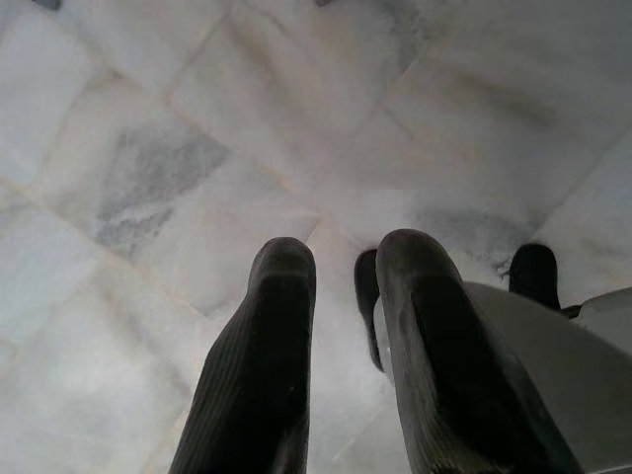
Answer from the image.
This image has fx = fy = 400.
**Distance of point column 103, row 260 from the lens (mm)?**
Depth: 672mm.

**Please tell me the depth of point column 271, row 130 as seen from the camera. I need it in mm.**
Maybe 654mm.

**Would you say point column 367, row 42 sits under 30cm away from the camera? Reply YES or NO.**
NO

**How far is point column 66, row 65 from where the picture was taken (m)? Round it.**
About 0.66m from the camera.

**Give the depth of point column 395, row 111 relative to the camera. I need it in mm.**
Close to 648mm.

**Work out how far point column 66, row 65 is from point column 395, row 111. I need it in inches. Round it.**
The distance is about 22in.

